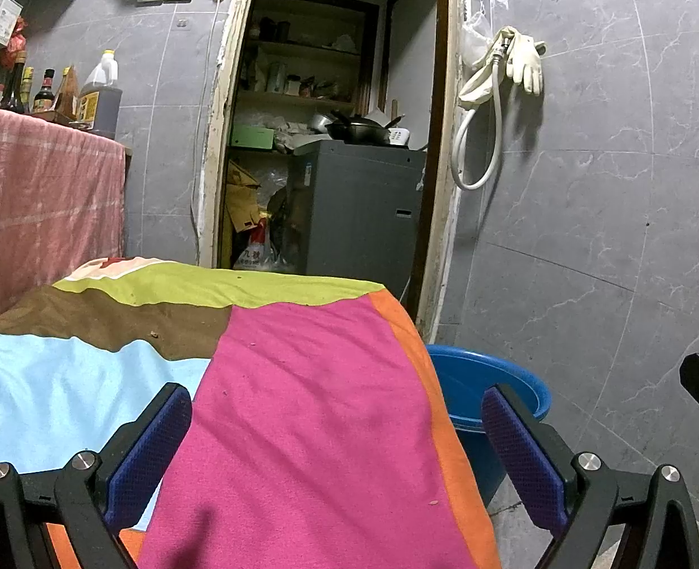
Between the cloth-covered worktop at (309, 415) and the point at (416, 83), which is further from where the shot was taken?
The point at (416, 83).
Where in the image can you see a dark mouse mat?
Not found.
